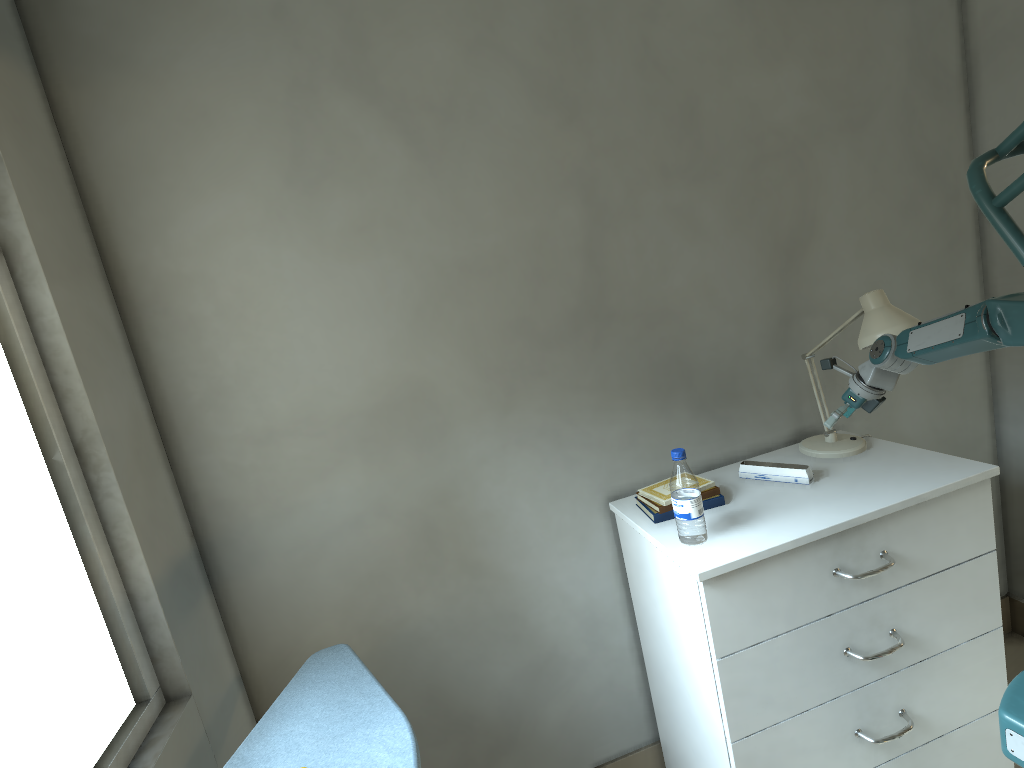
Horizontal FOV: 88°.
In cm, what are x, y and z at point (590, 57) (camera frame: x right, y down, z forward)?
(20.5, -85.4, 137.8)

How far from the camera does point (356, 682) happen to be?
108.3 cm

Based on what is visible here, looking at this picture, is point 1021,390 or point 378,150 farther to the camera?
point 1021,390

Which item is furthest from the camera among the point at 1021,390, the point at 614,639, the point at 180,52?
the point at 1021,390

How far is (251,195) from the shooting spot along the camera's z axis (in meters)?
1.233

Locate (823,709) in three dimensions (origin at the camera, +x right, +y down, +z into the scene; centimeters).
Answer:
(70.9, 74.1, 119.9)

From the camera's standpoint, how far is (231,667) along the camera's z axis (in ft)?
4.278

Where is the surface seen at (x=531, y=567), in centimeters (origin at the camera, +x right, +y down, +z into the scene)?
(5.5, 51.9, 149.0)

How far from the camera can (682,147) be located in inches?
57.55

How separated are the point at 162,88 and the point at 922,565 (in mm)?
2038

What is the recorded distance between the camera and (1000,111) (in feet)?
5.212

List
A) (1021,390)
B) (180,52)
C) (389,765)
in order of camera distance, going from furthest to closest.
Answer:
(1021,390), (180,52), (389,765)

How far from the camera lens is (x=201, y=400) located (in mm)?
1255

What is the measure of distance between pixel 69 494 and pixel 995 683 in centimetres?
212.6

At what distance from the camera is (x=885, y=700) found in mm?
1239

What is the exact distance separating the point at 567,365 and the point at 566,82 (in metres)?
0.738

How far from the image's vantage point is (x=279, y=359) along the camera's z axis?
1.284 meters

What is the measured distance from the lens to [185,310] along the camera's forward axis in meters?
1.227

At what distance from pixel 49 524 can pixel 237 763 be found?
0.539m

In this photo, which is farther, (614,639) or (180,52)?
(614,639)

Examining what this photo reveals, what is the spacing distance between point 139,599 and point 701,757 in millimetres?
1359

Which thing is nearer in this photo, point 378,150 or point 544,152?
point 378,150

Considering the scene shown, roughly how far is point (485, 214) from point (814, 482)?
1.090m
